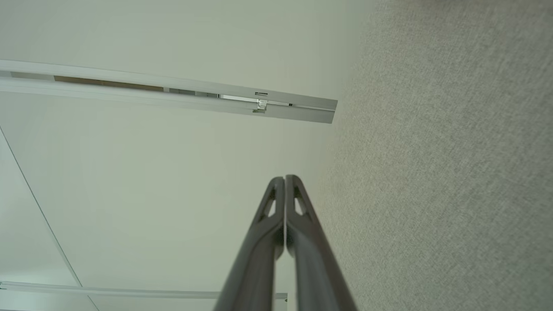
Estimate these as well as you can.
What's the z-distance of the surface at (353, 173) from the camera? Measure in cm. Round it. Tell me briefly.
The surface at (353, 173) appears at a camera distance of 31 centimetres.
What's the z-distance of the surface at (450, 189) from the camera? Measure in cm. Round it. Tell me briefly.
The surface at (450, 189) appears at a camera distance of 17 centimetres.
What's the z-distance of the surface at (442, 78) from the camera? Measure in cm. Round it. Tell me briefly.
The surface at (442, 78) appears at a camera distance of 19 centimetres.
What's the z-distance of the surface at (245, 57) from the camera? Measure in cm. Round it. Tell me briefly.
The surface at (245, 57) appears at a camera distance of 66 centimetres.
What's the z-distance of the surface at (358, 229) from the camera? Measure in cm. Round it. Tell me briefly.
The surface at (358, 229) appears at a camera distance of 28 centimetres.
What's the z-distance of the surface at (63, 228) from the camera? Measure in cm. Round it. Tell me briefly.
The surface at (63, 228) appears at a camera distance of 96 centimetres.
